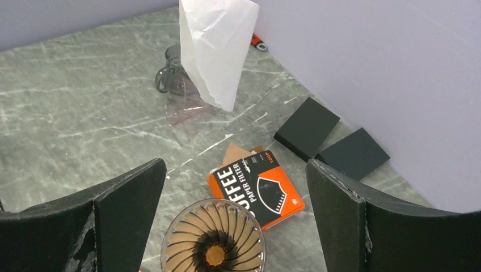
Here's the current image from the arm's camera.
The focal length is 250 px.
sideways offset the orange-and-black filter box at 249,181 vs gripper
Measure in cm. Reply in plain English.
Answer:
About 1.4 centimeters to the right.
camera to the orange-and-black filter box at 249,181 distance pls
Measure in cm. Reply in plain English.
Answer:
46.6 centimeters from the camera.
